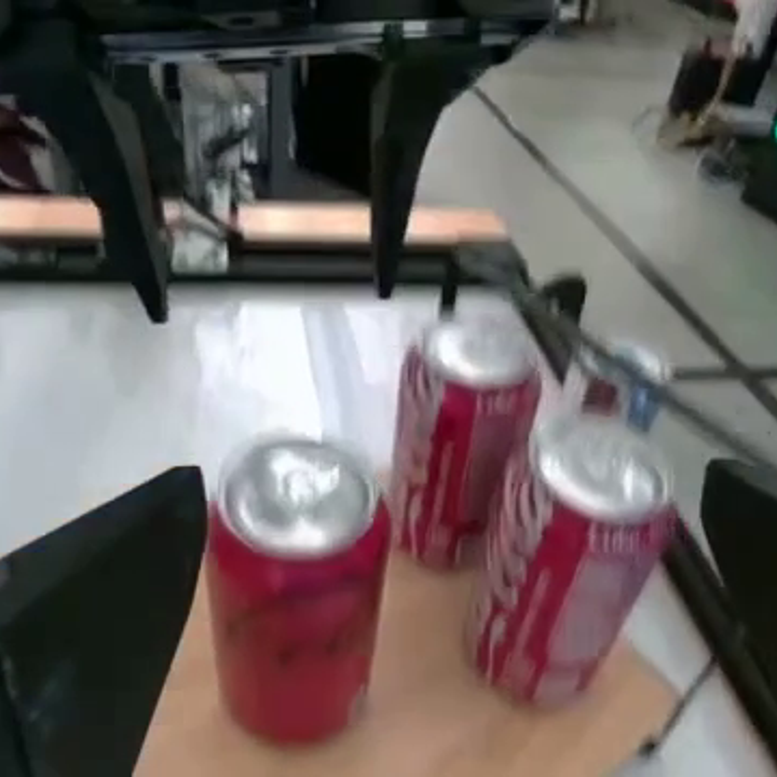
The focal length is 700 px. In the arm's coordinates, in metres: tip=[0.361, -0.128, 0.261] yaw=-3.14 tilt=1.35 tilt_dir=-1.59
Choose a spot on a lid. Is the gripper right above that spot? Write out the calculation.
Lid: at (296, 484)
Where the gripper would land: below the image
Gap right in the image ≈ -0.031 m
Gap up in the image ≈ 0.099 m
Image right, in the arm's axes = (cos(yaw), sin(yaw)) = (cos(-3.14), sin(-3.14)) = (-1.000, -0.002)
Image up, in the arm's axes = (-sin(yaw), cos(yaw)) = (0.002, -1.000)
Move = gap right × image right + gap up × image up = -0.031 × (-1.000, -0.002) + 0.099 × (0.002, -1.000) = (0.031, -0.099) m
New position = tip + move = (0.361, -0.128) + (0.031, -0.099) = (0.392, -0.227) m
Length of the move = √(0.031² + (-0.099)²) = 0.104 m
Lined up (within 0.02 m)? 0.104 ≥ 0.02, so no
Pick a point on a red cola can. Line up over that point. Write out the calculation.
Red cola can: at (469, 374)
Where the gripper would land: below the image
Gap right in the image ≈ 0.036 m
Gap up in the image ≈ 0.175 m
Image right, in the arm's axes = (cos(yaw), sin(yaw)) = (cos(-3.14), sin(-3.14)) = (-1.000, -0.002)
Image up, in the arm's axes = (-sin(yaw), cos(yaw)) = (0.002, -1.000)
Move = gap right × image right + gap up × image up = 0.036 × (-1.000, -0.002) + 0.175 × (0.002, -1.000) = (-0.036, -0.175) m
New position = tip + move = (0.361, -0.128) + (-0.036, -0.175) = (0.325, -0.303) m
Length of the move = √((-0.036)² + (-0.175)²) = 0.179 m
Lined up to begin with (within 0.02 m)? 0.179 ≥ 0.02, so no
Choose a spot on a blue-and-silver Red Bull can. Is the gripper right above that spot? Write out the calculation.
Blue-and-silver Red Bull can: at (614, 396)
Where the gripper would land: below the image
Gap right in the image ≈ 0.129 m
Gap up in the image ≈ 0.235 m
Image right, in the arm's axes = (cos(yaw), sin(yaw)) = (cos(-3.14), sin(-3.14)) = (-1.000, -0.002)
Image up, in the arm's axes = (-sin(yaw), cos(yaw)) = (0.002, -1.000)
Move = gap right × image right + gap up × image up = 0.129 × (-1.000, -0.002) + 0.235 × (0.002, -1.000) = (-0.129, -0.235) m
New position = tip + move = (0.361, -0.128) + (-0.129, -0.235) = (0.232, -0.363) m
Length of the move = √((-0.129)² + (-0.235)²) = 0.268 m
Lined up (within 0.02 m)? 0.268 ≥ 0.02, so no
